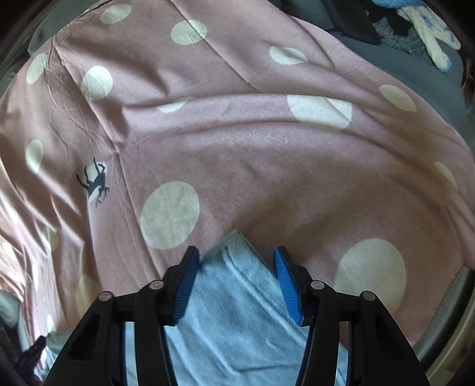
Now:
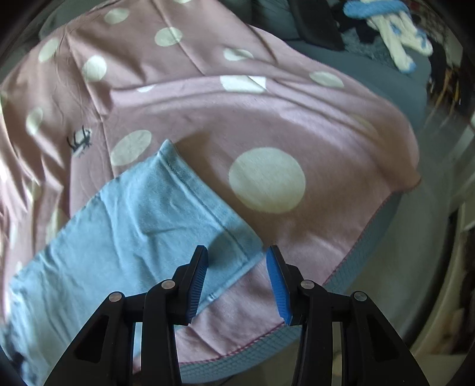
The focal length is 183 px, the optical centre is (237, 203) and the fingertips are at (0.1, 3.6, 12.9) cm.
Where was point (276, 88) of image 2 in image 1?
[367, 124]
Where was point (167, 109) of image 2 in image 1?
[211, 145]
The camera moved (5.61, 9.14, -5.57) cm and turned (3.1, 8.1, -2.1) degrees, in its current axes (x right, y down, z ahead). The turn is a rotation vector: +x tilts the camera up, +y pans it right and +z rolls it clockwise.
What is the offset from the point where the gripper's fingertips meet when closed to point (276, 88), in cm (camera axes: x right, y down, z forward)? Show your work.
Match in image 1: (367, 124)
Lens distortion: too large to triangulate
Depth by eye ≈ 20.7 cm
Right of the camera ≈ 5.3 cm
Down from the camera ≈ -15.5 cm
Offset = (right, down, depth) - fingertips = (5.3, -15.5, 20.7) - (0.1, 3.6, 12.9) = (5.2, -19.1, 7.8) cm
Between the fingers? no
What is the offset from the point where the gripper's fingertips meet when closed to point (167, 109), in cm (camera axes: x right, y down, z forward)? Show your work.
Match in image 1: (211, 145)
Lens distortion: too large to triangulate
Depth by eye ≈ 23.9 cm
Right of the camera ≈ -10.7 cm
Down from the camera ≈ -14.4 cm
Offset = (right, down, depth) - fingertips = (-10.7, -14.4, 23.9) - (0.1, 3.6, 12.9) = (-10.8, -18.0, 11.0) cm
Between the fingers? no
